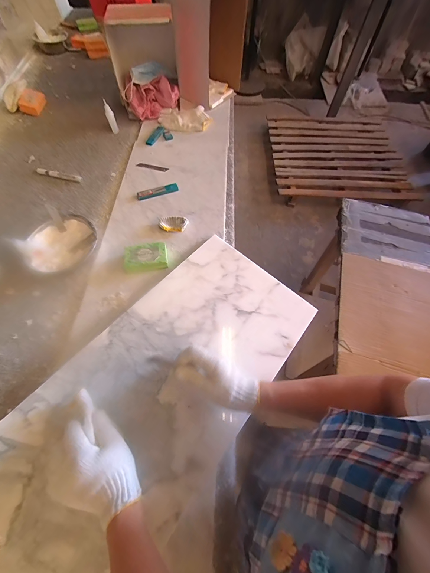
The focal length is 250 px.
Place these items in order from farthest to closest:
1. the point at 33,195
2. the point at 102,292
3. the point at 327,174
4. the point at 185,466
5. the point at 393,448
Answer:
1. the point at 327,174
2. the point at 33,195
3. the point at 102,292
4. the point at 185,466
5. the point at 393,448

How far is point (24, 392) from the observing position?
1.493ft

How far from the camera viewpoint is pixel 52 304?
0.548 meters

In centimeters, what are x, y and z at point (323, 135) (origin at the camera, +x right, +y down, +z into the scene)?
(84.9, -117.9, 196.3)

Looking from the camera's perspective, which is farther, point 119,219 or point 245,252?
point 245,252

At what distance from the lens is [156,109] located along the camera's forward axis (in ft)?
2.790

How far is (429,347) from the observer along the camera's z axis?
0.657 m

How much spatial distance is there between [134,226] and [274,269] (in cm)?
108.1

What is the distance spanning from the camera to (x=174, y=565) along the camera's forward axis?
0.350 metres

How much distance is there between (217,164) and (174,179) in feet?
0.480

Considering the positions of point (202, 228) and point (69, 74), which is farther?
point (69, 74)

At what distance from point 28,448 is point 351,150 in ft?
7.852

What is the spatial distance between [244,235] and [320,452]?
1457 mm

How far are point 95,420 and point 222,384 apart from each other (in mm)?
199

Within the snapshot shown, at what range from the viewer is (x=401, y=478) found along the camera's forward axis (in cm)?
17.9

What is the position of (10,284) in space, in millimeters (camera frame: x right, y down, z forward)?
(-463, -5, 570)

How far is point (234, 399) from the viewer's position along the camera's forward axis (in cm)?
37.9

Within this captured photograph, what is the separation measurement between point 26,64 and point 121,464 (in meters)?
1.477

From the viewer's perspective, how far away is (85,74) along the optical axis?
104.3 centimetres

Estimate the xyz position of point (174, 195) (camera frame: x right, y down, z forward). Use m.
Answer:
(-0.112, -0.252, 0.693)

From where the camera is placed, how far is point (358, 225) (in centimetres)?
84.7

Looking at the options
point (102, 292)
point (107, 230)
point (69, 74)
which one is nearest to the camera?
point (102, 292)

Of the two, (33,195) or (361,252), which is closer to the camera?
(33,195)
